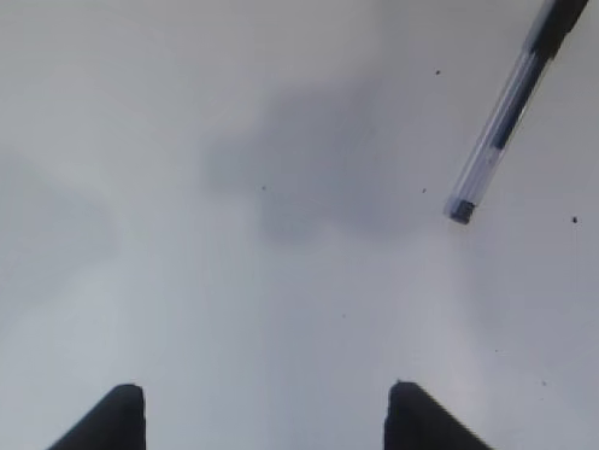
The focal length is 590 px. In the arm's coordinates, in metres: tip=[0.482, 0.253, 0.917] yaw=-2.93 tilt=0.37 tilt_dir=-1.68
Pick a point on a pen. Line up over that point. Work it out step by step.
Pen: at (526, 83)
Going straight down, the gripper lands at: (221, 335)
Offset right in the picture: about 0.136 m
Offset up in the picture: about 0.114 m
Picture right, in the arm's axes = (cos(yaw), sin(yaw)) = (cos(-2.93), sin(-2.93)) = (-0.978, -0.210)
Picture up, in the arm's axes = (-sin(yaw), cos(yaw)) = (0.210, -0.978)
Move = offset right * picture right + offset up * picture up = 0.136 * (-0.978, -0.210) + 0.114 * (0.210, -0.978) = (-0.109, -0.140) m
New position = tip + move = (0.482, 0.253) + (-0.109, -0.140) = (0.373, 0.113) m
Length of the move = sqrt((-0.109)^2 + (-0.140)^2) = 0.177 m
Lined up to begin with (within 0.02 m)? 0.177 >= 0.02, so no
